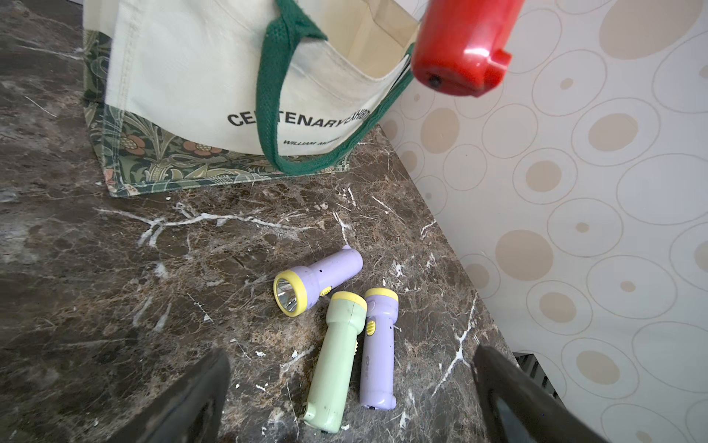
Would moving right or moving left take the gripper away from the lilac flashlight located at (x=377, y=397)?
left
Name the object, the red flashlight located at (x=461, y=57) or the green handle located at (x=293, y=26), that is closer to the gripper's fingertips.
the red flashlight
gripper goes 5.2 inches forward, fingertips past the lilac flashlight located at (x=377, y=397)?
yes
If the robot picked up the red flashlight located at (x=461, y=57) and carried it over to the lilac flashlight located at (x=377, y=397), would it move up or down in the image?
down
